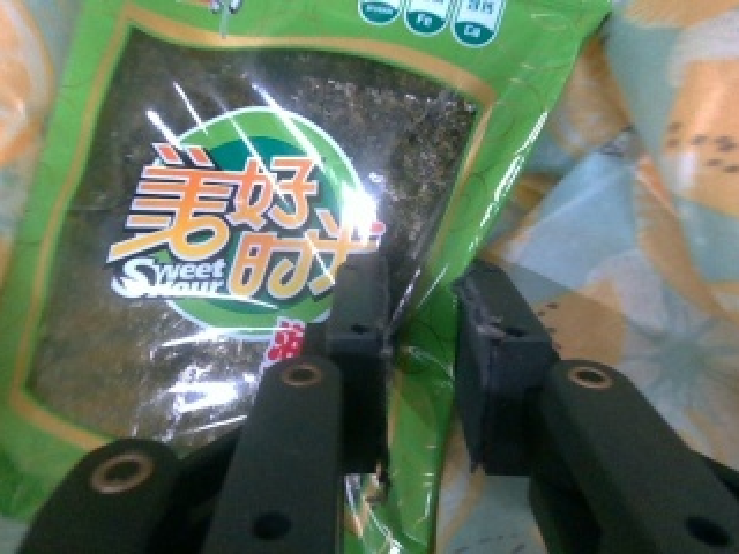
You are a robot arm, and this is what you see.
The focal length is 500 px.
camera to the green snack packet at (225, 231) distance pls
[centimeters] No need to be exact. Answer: 9 cm.
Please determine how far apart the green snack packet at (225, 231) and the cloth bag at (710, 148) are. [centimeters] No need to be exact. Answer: 8 cm.
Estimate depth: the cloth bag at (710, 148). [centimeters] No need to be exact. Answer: 7 cm.
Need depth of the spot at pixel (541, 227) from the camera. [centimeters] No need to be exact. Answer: 9 cm.
